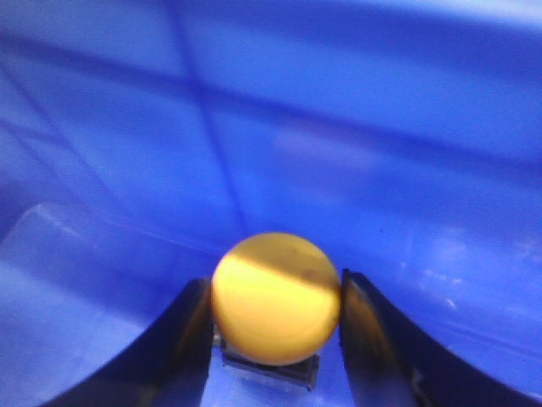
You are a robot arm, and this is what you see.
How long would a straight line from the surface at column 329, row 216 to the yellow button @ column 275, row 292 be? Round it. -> about 3 cm
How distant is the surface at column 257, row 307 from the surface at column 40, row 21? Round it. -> about 8 cm
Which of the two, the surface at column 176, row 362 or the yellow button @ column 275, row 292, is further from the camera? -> the yellow button @ column 275, row 292
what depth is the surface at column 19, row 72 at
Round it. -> about 12 cm
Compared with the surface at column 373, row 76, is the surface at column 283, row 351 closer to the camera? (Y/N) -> N
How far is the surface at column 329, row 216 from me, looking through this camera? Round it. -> about 12 cm
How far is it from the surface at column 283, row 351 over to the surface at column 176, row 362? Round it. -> about 4 cm
